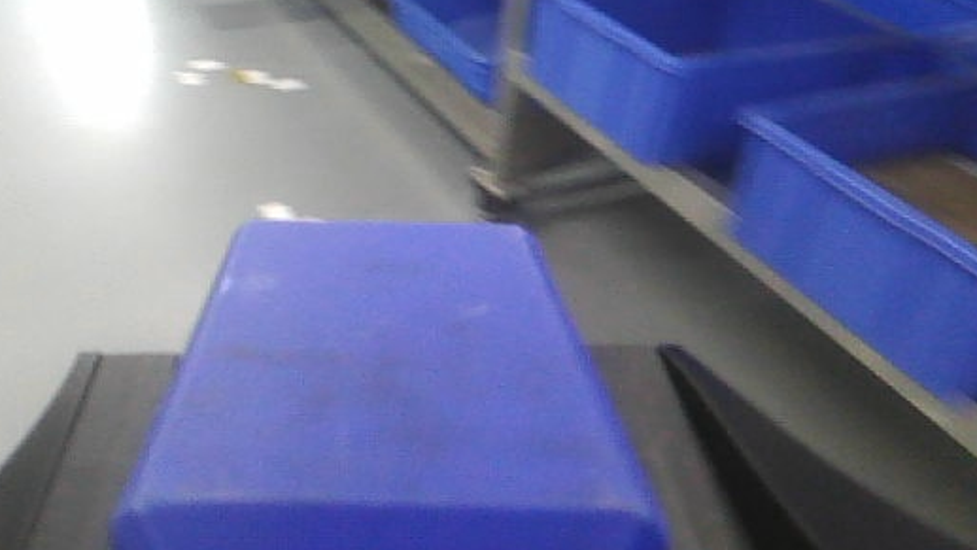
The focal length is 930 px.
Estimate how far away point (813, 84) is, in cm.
122.2
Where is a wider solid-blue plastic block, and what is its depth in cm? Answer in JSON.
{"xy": [386, 458], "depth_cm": 8.2}
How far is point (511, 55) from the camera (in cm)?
151.2
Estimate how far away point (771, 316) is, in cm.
162.0
